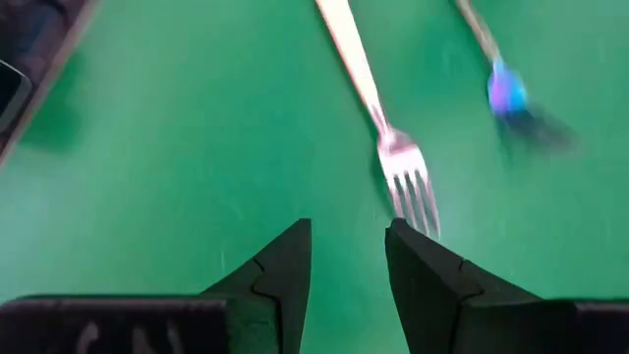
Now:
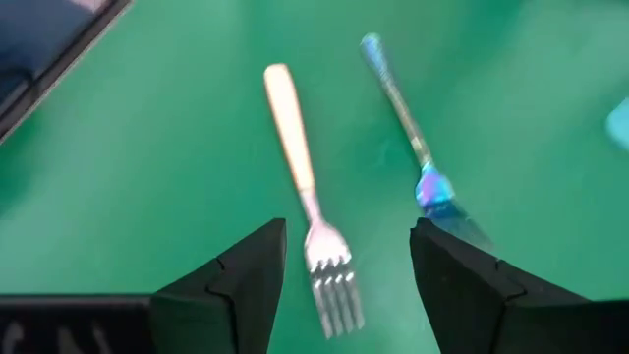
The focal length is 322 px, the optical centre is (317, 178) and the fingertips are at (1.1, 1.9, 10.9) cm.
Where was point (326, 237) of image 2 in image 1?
[398, 145]
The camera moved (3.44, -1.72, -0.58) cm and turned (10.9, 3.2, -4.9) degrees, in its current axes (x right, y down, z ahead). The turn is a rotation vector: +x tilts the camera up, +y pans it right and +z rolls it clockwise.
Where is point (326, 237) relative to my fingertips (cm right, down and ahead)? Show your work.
Same point in image 1: (398, 145)
Lens distortion: small
Without the rotation = (398, 145) rotated by (-10.9, -3.2, 4.9) degrees = (379, 213)
Disparity in x = 379 - 326 = 53 px
Pixels from centre = 379 - 317 = 62 px
Depth = (focal length * move right - pixels from centre * move ahead) / disparity = (322 * 3.44 - 62 * (-0.58)) / 53 = (1107.68 - (-35.96)) / 53 = 1143.64 / 53 = 21.6 cm
Right of the camera = (x - centre x) * depth / focal length = (326 - 317) * 21.6 / 322 = 0.6 cm
Down from the camera = (y - centre y) * depth / focal length = (237 - 178) * 21.6 / 322 = 4.0 cm
Offset = (right, down, depth) - fingertips = (0.6, 4.0, 21.6) - (1.1, 1.9, 10.9) = (-0.5, 2.1, 10.7) cm
Between the fingers? no
